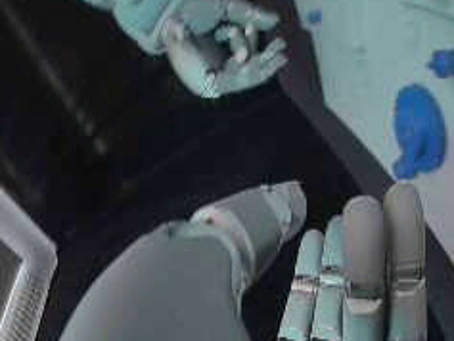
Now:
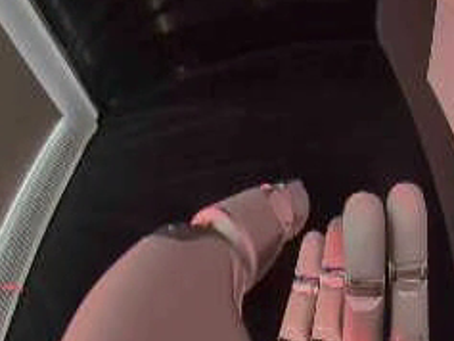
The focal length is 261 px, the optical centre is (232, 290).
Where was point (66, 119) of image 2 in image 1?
[26, 262]
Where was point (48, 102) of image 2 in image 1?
[7, 250]
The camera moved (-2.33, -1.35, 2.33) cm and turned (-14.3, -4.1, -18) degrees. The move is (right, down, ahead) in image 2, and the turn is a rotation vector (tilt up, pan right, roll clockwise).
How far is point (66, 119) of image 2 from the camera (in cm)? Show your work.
Same point in image 1: (26, 262)
Lens distortion: too large to triangulate
Depth by eye ≈ 141.7 cm
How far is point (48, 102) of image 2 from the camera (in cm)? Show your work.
Same point in image 1: (7, 250)
Lens distortion: too large to triangulate
Depth by eye ≈ 131.7 cm
